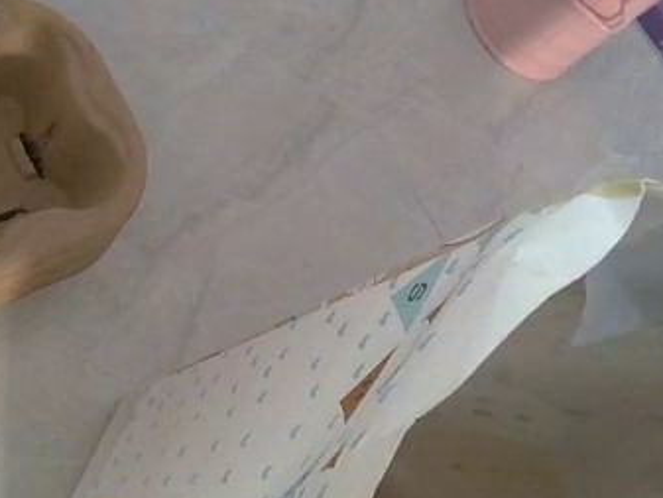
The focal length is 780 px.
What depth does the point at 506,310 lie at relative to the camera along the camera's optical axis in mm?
95

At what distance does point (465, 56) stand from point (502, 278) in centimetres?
45.6

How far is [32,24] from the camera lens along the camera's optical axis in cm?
28.8

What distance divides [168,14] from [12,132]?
144 millimetres

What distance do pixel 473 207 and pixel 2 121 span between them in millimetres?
282

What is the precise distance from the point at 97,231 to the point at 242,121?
0.164 m

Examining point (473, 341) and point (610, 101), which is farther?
point (610, 101)

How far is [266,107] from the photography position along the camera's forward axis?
0.431 metres

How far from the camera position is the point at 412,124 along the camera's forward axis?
0.481 metres

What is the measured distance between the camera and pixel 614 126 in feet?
1.899

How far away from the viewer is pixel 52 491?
30.5 centimetres

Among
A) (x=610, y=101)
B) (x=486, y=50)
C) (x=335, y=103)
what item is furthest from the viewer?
(x=610, y=101)

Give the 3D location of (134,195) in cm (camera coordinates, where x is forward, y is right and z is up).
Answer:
(28.5, -7.4, 2.0)

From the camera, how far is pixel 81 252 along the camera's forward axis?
0.276 metres

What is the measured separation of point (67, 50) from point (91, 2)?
12.1 centimetres

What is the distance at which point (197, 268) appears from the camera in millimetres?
375

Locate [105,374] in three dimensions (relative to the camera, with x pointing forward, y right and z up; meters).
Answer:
(0.333, -0.101, -0.056)

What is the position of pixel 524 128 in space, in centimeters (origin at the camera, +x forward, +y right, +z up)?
(53.1, 12.5, 7.9)

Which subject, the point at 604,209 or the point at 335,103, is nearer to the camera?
the point at 604,209

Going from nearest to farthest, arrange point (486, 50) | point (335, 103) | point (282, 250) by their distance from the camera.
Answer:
point (282, 250) < point (335, 103) < point (486, 50)

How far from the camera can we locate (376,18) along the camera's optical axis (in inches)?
19.70

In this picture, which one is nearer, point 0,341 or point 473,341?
point 473,341

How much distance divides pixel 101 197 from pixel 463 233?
246mm
